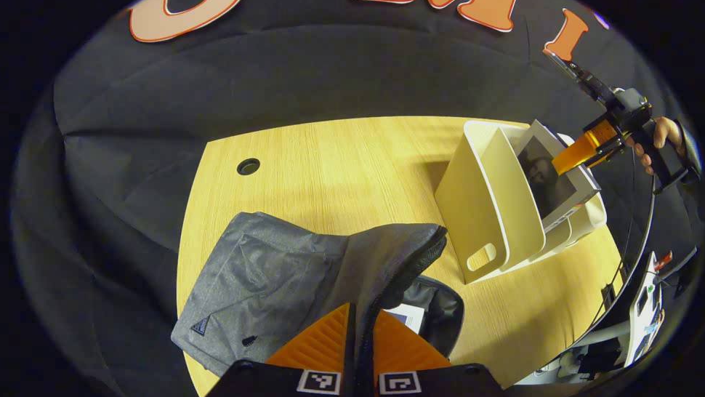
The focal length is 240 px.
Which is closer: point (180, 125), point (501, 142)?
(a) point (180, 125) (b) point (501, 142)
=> (b)
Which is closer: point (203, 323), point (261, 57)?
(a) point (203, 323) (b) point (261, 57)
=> (a)
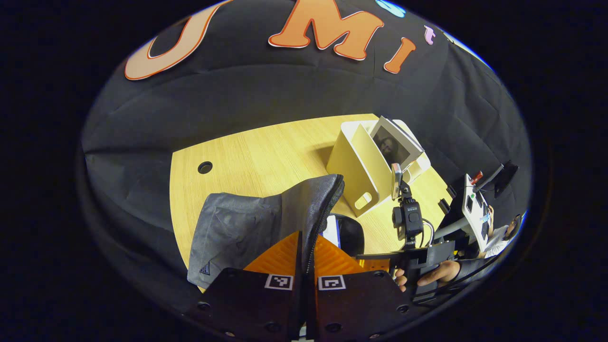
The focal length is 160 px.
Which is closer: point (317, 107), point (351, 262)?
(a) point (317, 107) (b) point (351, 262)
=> (b)
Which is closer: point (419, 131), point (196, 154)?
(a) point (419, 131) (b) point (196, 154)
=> (b)
